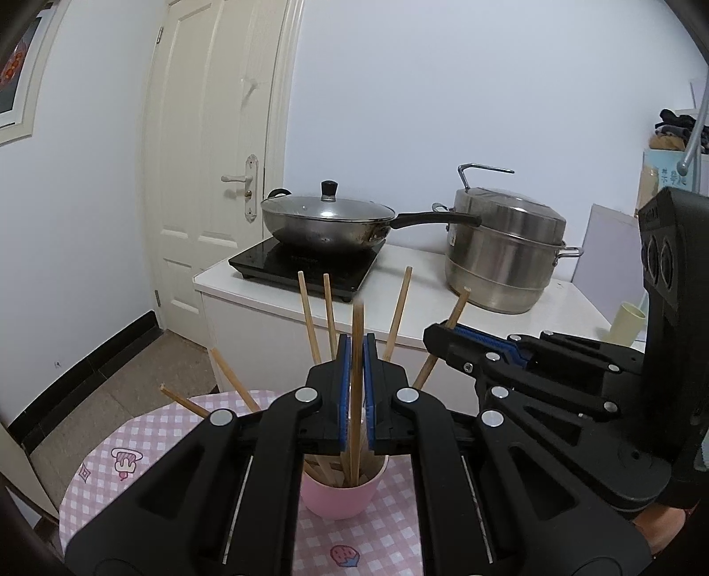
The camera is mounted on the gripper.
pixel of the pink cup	column 341, row 496
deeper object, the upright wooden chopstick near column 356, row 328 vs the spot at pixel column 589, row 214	The spot at pixel column 589, row 214.
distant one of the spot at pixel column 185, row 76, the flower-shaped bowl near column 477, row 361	No flower-shaped bowl in view.
